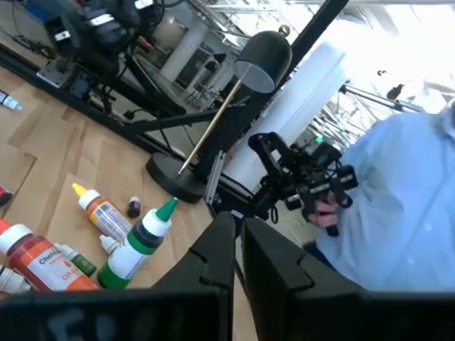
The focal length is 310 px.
wrist cam up-down from the tool axis to the red-capped food coloring bottle at (41, 261) (cm; count up as positive): -7.2
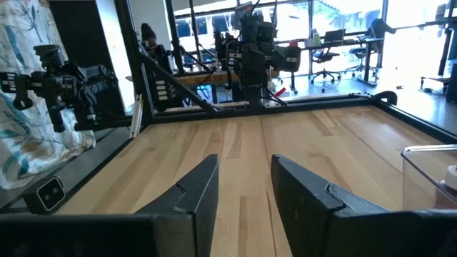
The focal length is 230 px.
wrist cam up-down from the tool axis to the bottle at (445, 203) (cm; use signs: + is up): -9.2
